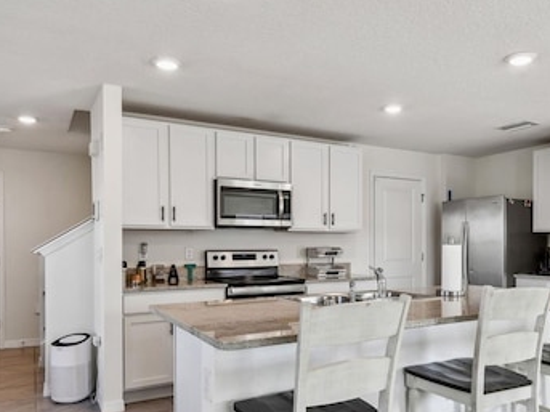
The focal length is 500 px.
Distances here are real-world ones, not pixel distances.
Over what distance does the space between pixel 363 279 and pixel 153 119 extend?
8.03ft

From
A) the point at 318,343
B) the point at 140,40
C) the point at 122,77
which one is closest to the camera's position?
the point at 318,343

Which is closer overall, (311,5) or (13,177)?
(311,5)

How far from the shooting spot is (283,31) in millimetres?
2662

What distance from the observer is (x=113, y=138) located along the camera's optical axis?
3688 mm

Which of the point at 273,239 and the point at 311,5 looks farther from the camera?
the point at 273,239

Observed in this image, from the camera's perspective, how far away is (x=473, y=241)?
17.0 feet

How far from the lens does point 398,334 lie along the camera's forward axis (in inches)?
65.5

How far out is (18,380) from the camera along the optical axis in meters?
4.46

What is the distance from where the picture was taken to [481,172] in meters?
6.16

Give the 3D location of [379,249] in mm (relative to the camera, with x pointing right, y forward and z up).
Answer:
(1215, 5636, -509)

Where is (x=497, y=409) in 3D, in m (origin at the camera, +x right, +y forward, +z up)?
(1.26, 2.61, -1.15)

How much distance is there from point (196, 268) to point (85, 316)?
1.02 m

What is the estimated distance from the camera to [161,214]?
4172mm

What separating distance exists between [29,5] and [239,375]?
1904 mm

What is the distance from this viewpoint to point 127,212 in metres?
4.04

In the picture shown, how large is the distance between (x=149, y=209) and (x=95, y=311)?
92 centimetres

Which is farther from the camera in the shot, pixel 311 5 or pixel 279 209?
pixel 279 209

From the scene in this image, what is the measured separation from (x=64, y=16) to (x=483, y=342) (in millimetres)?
2409

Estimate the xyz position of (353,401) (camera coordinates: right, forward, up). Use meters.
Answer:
(0.31, 1.84, -0.76)

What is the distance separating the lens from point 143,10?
2478 mm

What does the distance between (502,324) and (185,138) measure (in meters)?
2.87

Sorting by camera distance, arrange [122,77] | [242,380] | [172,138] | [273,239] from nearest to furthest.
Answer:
1. [242,380]
2. [122,77]
3. [172,138]
4. [273,239]
